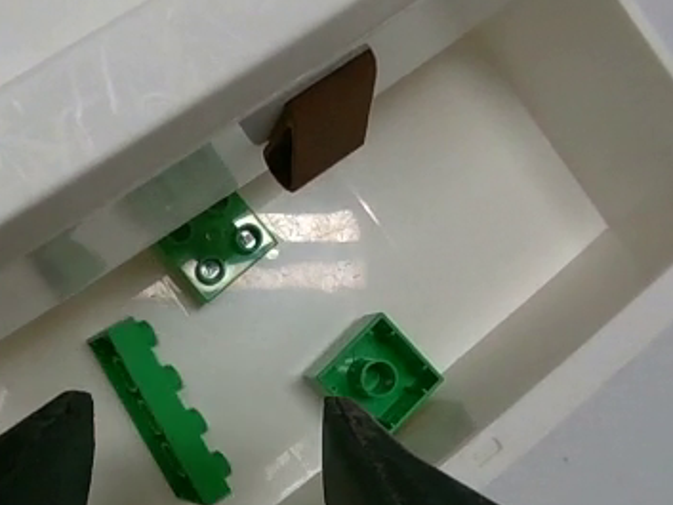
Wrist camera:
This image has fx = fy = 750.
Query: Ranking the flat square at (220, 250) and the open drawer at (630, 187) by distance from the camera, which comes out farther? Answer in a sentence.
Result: The more distant is the open drawer.
